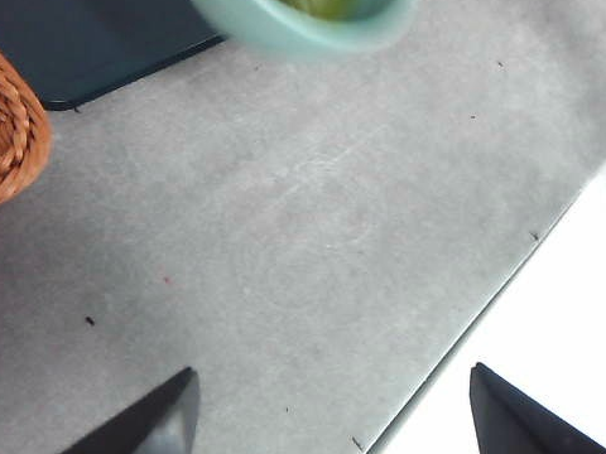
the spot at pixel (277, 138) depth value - 383 mm.
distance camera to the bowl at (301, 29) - 235 mm.
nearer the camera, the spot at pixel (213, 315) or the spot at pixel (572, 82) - The spot at pixel (213, 315).
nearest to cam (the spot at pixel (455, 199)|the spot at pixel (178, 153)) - The spot at pixel (178, 153).
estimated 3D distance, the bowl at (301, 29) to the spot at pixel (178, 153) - 142 mm.
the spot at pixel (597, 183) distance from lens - 488 mm.
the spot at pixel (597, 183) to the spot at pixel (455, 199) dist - 159 mm.
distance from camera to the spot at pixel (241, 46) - 399 mm.
